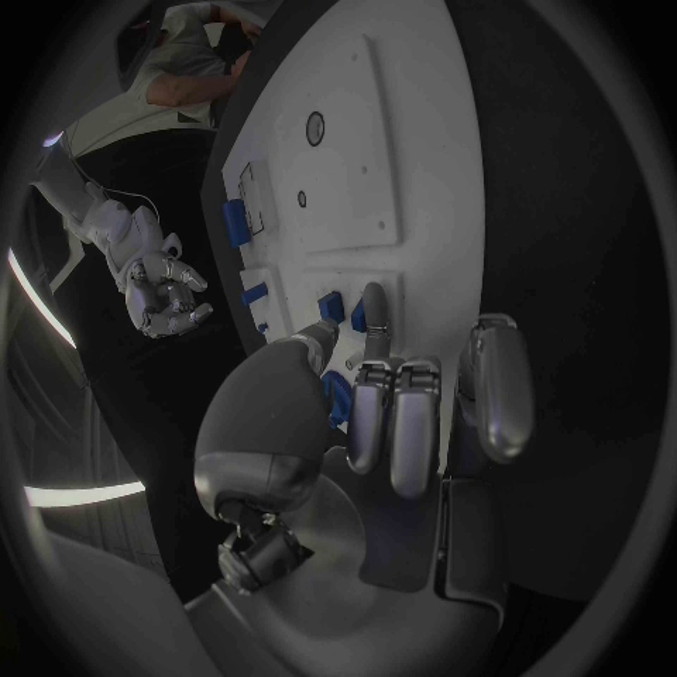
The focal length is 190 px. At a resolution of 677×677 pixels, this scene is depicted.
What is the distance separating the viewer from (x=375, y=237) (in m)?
0.119

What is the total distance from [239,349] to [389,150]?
1.685m

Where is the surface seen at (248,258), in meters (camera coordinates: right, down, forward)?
(-0.168, -0.117, 0.311)

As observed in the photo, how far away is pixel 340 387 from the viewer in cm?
22.5

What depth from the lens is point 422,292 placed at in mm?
119

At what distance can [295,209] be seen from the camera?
6.44 inches

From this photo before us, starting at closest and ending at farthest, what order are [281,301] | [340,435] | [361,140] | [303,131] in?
[361,140], [303,131], [281,301], [340,435]

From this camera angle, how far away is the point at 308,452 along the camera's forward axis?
54mm

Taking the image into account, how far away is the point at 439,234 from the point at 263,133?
21.5cm

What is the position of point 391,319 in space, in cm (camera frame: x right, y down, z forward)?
(3.6, -1.2, 13.5)

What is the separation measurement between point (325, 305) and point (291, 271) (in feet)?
0.306

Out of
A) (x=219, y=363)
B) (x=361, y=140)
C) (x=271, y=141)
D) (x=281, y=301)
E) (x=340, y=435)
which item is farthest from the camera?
(x=219, y=363)

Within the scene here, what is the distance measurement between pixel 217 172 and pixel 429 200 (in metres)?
0.450

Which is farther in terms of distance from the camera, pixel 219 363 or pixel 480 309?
pixel 219 363

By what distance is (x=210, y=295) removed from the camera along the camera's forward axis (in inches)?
46.49

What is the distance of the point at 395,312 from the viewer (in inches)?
5.12

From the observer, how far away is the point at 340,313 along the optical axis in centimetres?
16.9

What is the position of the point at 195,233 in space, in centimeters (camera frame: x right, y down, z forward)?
(-91.7, -53.2, 92.2)

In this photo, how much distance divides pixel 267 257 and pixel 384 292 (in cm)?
20.1

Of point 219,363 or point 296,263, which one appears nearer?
point 296,263

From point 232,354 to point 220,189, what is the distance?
56.02 inches

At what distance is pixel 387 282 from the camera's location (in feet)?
0.415

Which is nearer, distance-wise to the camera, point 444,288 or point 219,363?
point 444,288
